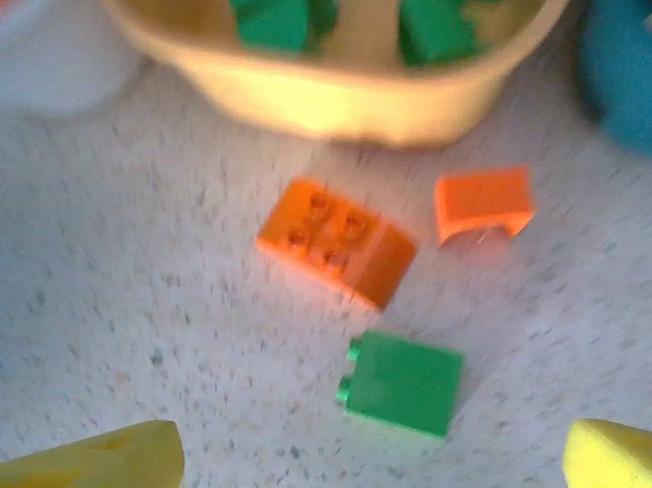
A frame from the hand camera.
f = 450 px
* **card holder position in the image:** no card holder visible
* **orange brick (x, y):** (336,241)
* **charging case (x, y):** not in the image
